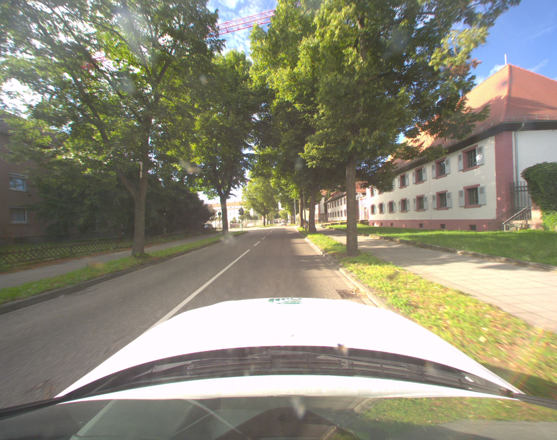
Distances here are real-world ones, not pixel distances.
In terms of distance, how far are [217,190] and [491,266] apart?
1924cm

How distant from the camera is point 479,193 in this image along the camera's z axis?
51.7ft

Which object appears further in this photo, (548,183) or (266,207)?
(266,207)

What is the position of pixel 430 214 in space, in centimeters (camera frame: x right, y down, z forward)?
(1512, -46, 2126)

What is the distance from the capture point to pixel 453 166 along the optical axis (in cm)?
1815

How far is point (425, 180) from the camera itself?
2180 cm

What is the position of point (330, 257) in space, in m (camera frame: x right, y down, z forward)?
(1.77, 1.42, 7.71)

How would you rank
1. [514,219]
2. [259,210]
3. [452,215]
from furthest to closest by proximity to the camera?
1. [259,210]
2. [452,215]
3. [514,219]

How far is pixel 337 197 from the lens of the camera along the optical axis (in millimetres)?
57010

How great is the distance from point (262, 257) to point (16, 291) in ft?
21.0

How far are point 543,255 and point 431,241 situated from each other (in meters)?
3.83

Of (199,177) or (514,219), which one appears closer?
(514,219)

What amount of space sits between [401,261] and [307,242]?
7.26 metres

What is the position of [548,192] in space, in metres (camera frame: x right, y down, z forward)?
(14.88, -1.43, 11.66)

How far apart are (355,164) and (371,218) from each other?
31056 millimetres

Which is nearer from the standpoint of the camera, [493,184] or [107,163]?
[107,163]

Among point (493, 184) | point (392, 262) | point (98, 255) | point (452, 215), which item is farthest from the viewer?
point (452, 215)

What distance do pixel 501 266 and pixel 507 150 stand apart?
14040mm

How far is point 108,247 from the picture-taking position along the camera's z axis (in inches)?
493

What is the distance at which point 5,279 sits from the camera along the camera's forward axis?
610cm

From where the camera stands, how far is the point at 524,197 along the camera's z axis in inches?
546

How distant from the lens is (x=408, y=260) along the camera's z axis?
6.49 metres

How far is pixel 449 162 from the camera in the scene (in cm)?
1855
